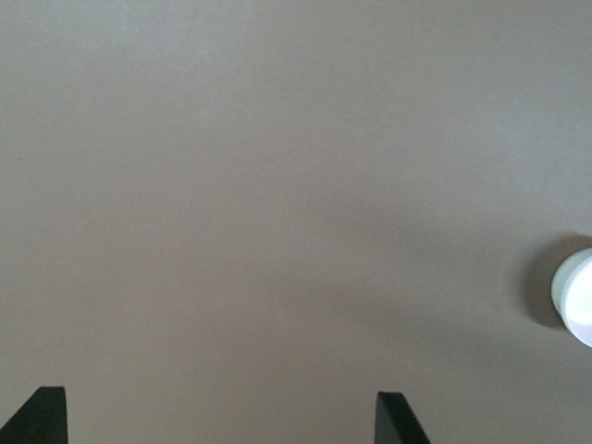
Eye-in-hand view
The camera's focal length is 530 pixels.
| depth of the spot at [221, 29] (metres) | 0.570 |
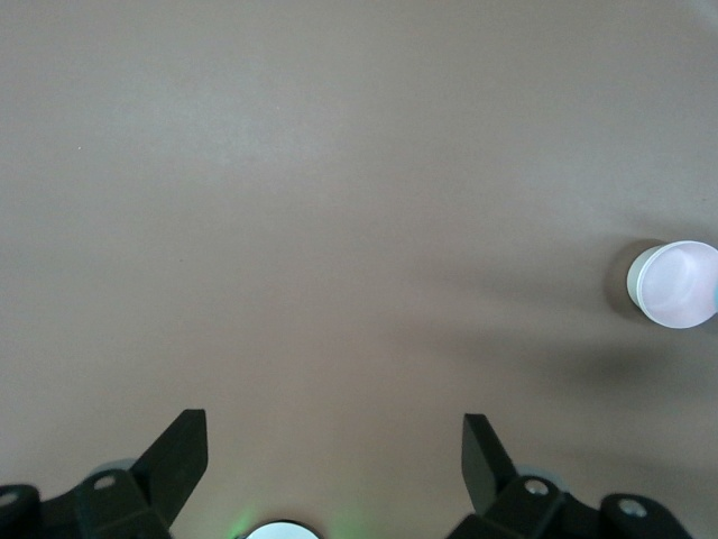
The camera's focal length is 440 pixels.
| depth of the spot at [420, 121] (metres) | 0.595 |
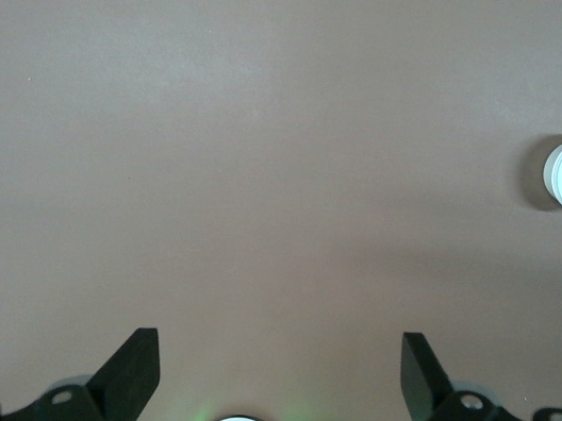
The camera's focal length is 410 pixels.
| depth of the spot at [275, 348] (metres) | 0.707 |
